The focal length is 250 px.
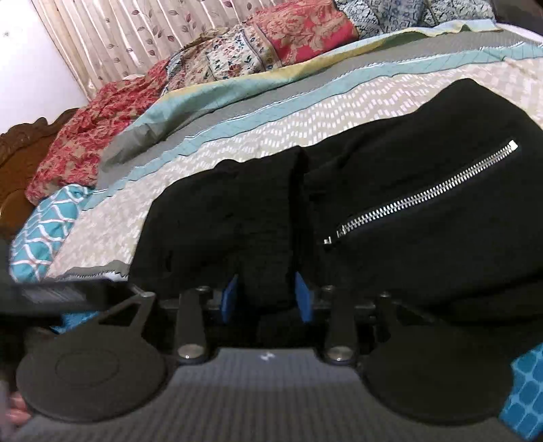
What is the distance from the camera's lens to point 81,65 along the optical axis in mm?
906

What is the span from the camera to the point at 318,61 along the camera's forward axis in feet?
1.492

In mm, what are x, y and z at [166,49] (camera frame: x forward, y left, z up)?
(969, 504, 841)

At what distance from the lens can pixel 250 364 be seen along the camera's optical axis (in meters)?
0.053

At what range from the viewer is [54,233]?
58.1 centimetres

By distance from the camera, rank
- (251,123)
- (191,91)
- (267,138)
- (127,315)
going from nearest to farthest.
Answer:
1. (127,315)
2. (267,138)
3. (251,123)
4. (191,91)

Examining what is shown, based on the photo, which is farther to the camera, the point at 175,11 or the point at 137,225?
the point at 175,11

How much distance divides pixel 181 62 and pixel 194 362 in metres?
0.946

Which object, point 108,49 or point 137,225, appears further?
point 108,49

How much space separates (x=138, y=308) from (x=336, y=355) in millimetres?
65

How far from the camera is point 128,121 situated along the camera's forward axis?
77.8cm

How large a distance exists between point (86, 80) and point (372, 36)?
4.655ft

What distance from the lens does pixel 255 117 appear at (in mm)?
444

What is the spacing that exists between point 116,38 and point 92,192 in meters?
0.873

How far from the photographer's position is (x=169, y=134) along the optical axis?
0.593 m

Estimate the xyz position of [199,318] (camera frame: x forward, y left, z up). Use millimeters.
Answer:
(72, 21, -30)

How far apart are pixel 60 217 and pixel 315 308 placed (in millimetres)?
879

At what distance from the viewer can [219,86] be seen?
505 mm

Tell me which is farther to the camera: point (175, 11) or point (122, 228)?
point (175, 11)

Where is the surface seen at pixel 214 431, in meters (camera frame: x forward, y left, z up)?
(0.033, 0.010, -0.038)

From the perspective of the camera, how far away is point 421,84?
0.264 metres

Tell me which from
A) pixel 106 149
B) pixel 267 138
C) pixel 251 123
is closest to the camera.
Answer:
pixel 267 138

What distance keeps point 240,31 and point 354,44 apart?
31.6 cm
